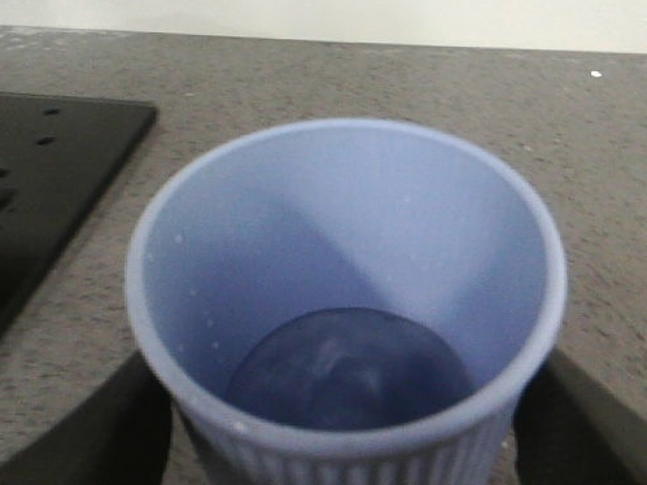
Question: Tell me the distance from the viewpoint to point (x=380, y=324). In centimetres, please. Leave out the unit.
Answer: 14.9

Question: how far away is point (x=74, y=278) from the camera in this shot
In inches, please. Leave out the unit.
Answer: 10.4

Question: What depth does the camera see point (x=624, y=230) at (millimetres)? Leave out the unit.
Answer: 273

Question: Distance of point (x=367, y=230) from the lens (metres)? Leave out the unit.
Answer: 0.142

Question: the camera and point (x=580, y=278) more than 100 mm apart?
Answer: Yes.

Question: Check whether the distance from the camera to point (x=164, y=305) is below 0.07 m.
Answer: No.

